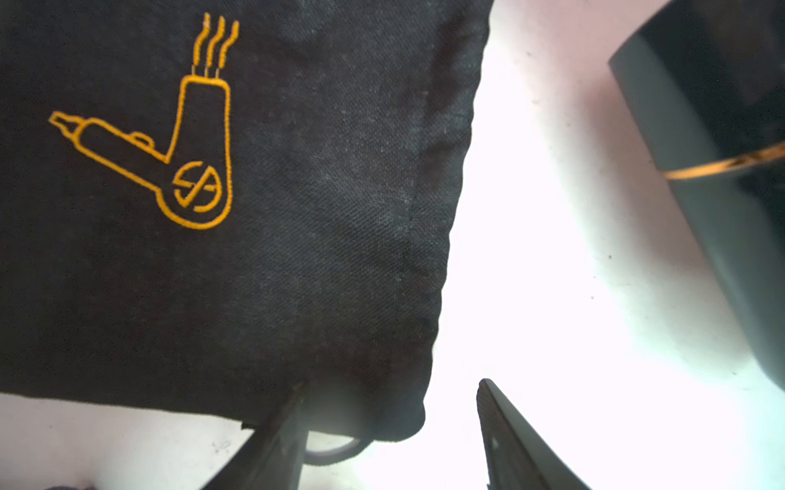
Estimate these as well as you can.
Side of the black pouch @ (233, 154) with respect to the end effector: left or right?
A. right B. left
B.
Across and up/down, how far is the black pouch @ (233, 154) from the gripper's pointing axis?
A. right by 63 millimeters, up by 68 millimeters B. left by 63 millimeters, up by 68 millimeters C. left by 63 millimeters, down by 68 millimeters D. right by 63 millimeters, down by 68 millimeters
B.
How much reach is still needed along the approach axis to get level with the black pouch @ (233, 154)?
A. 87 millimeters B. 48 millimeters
B.
